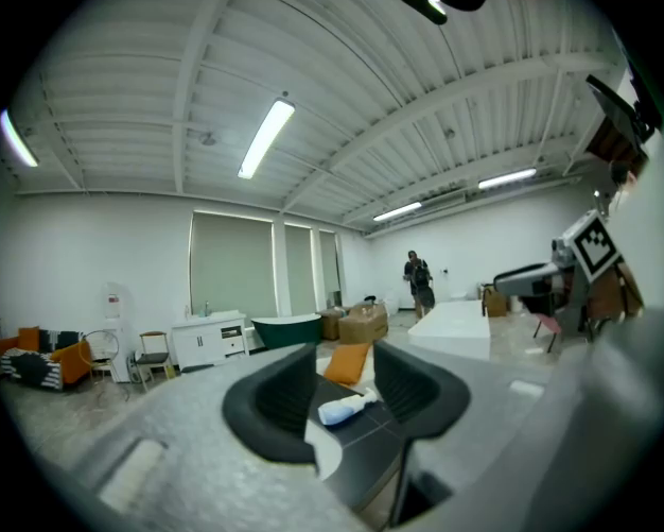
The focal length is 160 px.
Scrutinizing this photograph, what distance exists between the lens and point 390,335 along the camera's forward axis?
267.5cm

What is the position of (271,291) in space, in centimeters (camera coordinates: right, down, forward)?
(-114.0, 47.7, 289.2)

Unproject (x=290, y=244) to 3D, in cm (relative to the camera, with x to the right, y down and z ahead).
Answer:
(-87.2, -44.1, 327.1)

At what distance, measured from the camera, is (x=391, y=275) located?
4.514 meters

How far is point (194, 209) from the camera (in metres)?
2.104

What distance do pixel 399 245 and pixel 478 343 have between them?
3776 millimetres

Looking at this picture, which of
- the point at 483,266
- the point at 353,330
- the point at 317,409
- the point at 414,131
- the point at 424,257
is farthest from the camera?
the point at 424,257

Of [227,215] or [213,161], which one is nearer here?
[213,161]

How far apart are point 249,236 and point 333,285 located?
2.200 metres

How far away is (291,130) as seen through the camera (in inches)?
55.89

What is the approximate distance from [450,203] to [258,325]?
440.4 cm

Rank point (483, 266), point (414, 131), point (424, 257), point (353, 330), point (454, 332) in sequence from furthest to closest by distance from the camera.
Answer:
point (424, 257) > point (483, 266) > point (353, 330) > point (414, 131) > point (454, 332)

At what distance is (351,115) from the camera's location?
1296 mm

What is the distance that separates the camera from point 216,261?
2329mm

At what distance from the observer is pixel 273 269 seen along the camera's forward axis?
299.2 cm

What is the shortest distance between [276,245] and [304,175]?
140.2 cm

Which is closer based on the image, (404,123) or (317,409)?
(317,409)

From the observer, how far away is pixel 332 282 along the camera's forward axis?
12.856ft

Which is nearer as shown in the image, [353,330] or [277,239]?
[353,330]

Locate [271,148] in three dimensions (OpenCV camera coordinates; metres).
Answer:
(-0.672, -1.269, 1.448)

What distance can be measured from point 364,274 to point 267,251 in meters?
2.824

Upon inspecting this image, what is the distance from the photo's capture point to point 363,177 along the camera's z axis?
2.471 m

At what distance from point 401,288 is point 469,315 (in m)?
2.951
